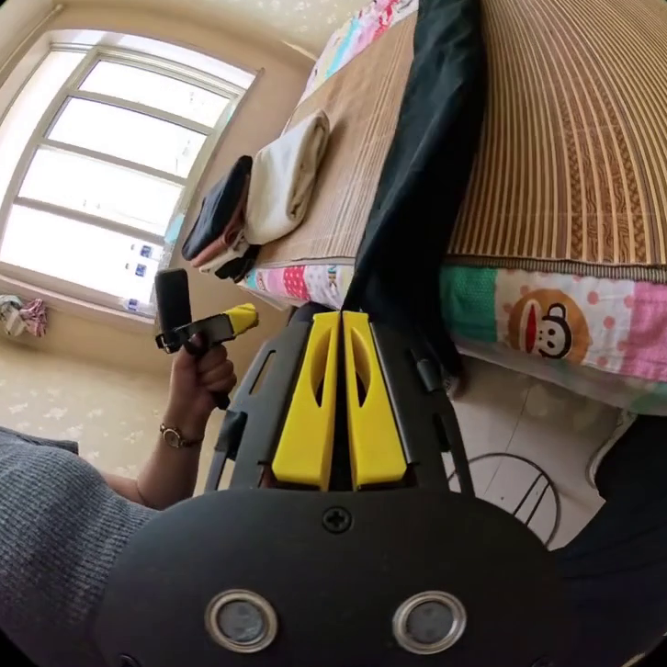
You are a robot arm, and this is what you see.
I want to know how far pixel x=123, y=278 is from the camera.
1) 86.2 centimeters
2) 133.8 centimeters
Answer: 2
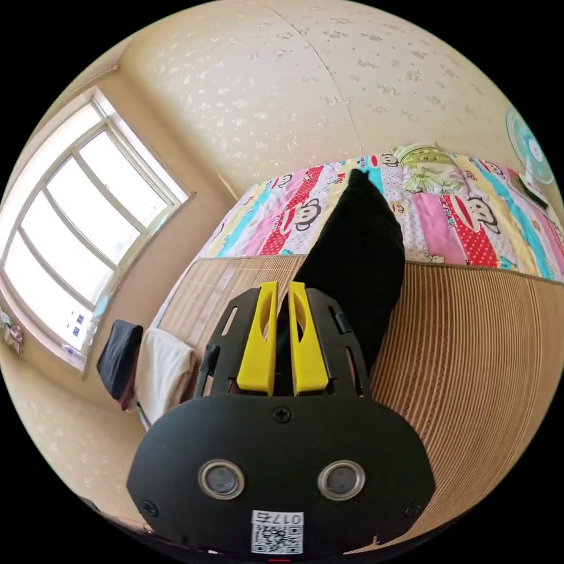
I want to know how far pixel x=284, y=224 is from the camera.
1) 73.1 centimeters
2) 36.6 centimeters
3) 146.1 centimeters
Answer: 1
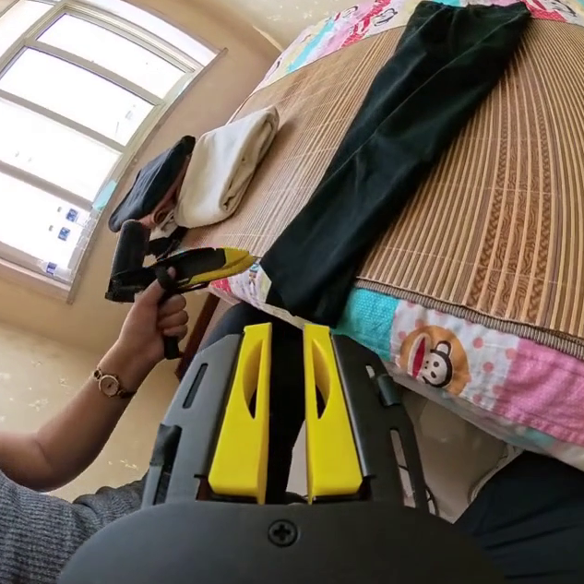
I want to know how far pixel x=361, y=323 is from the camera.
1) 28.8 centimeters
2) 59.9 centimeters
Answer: 1
